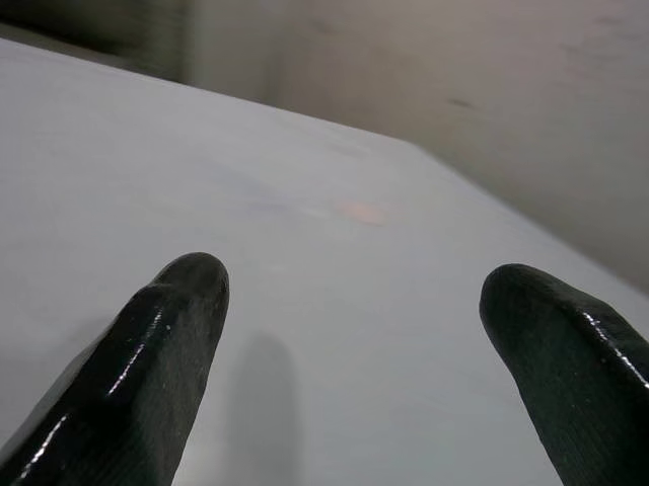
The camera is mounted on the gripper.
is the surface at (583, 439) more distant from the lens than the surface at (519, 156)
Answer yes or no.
no
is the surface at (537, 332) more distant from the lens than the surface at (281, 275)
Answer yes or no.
no
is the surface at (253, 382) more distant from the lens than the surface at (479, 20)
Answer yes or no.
no
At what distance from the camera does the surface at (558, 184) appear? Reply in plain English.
Close to 0.84 m.
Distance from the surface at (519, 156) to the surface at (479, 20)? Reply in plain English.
The distance is about 0.33 m.
